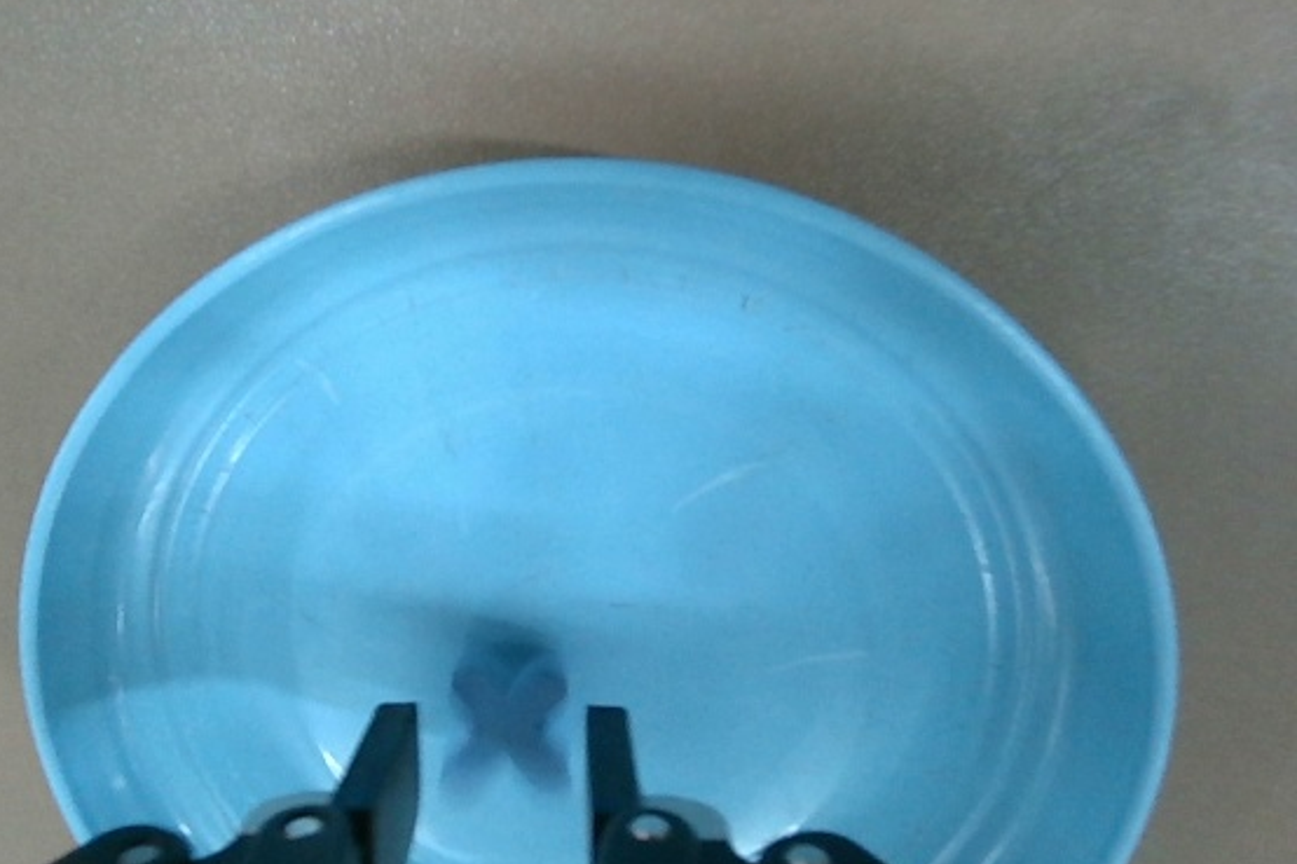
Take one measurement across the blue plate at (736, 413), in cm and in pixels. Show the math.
Physical span ≈ 18.6 cm
Edge pixels: (22, 607), (1159, 547)
Apparent span = √((1159 − 22)² + (607 − 547)²) = 1139 px
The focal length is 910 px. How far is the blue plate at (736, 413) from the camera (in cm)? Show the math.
Distance from the camera = focal length × physical span ÷ apparent span = 910 × 18.6 ÷ 1139 = 14.9 cm
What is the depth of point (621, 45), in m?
0.144
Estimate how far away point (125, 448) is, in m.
0.153
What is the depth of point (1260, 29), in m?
0.138
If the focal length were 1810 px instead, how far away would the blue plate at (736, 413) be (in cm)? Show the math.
Distance from the camera = focal length × physical span ÷ apparent span = 1810 × 18.6 ÷ 1139 = 29.6 cm
